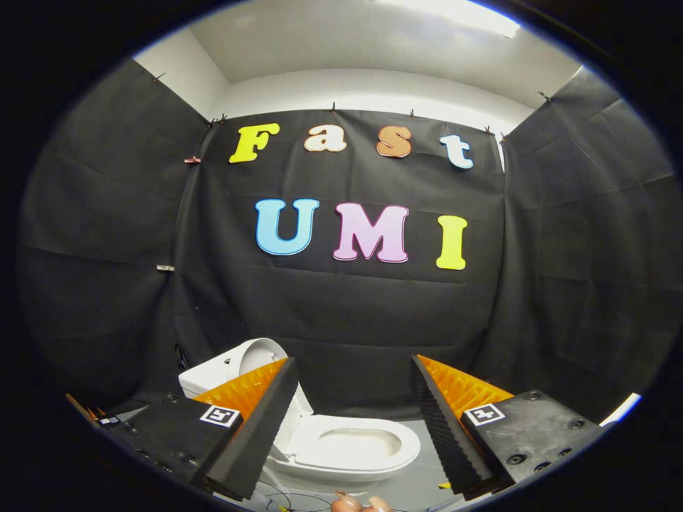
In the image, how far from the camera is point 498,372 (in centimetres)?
77.8

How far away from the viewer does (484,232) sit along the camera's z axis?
101.6 cm

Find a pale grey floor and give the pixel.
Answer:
[421,491]

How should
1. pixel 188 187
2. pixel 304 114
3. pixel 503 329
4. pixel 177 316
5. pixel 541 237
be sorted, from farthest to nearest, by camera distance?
pixel 304 114, pixel 188 187, pixel 177 316, pixel 503 329, pixel 541 237

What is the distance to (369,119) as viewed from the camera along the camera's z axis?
1204 millimetres

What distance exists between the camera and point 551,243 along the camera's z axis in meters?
0.70

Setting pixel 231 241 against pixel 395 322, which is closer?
pixel 395 322

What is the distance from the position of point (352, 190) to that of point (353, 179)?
78mm

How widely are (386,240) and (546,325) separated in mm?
848

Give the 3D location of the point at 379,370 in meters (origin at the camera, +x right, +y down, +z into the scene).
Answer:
(0.167, 0.601, 0.935)

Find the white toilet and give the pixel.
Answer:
[351,447]

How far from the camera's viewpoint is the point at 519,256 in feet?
2.90

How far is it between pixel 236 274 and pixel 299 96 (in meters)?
1.52

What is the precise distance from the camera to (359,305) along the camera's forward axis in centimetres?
98.8

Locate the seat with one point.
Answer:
[322,455]

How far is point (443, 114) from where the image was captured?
4.031 ft

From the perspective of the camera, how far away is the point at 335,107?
1.28 m

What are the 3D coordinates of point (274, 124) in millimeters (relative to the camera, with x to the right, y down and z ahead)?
(-441, -968, 1231)

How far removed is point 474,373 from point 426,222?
93.1cm

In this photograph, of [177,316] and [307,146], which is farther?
[307,146]

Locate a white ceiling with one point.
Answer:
(358, 42)
